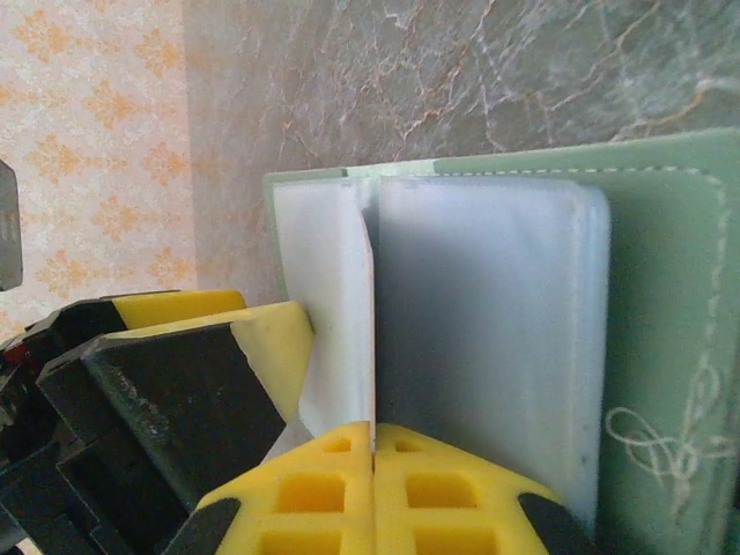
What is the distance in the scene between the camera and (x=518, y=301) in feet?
0.228

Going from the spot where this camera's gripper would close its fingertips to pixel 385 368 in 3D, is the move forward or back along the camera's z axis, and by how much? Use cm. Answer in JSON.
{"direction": "forward", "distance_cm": 2.2}

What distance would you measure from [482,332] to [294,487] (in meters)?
0.040

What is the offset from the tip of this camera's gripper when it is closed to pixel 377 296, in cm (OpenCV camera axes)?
(0.0, -2.9, 2.2)

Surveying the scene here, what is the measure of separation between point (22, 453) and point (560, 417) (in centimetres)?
14.0

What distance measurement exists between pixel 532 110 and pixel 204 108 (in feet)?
1.439

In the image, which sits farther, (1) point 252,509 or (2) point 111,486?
(2) point 111,486

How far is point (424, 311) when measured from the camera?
9.5 centimetres

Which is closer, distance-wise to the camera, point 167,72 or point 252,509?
point 252,509

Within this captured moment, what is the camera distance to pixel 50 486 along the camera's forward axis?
0.405 ft

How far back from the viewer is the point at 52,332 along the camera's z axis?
171 millimetres

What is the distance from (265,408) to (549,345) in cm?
9.3

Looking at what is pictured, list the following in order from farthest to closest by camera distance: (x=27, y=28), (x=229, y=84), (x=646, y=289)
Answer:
(x=27, y=28) > (x=229, y=84) > (x=646, y=289)

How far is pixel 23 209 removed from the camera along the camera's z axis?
21.27 inches

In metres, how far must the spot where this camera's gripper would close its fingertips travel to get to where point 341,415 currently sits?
0.059

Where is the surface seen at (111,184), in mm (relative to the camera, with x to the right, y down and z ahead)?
(-339, -115, 579)

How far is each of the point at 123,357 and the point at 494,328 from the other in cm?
9.1

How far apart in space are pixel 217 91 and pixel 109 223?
324 millimetres

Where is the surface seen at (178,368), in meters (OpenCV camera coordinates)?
(-0.052, 0.025, 0.119)

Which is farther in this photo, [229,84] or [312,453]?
[229,84]

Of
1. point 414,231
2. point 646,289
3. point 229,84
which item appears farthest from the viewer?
point 229,84

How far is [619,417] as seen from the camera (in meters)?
0.062

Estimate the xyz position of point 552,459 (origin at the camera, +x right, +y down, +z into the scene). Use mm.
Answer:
(26, 28, 67)

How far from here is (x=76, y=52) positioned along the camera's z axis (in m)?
0.550

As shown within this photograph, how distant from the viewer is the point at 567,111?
6.8 centimetres

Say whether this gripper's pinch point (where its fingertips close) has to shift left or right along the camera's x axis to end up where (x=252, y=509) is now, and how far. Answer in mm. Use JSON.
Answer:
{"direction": "left", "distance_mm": 17}

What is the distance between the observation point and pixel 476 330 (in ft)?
0.263
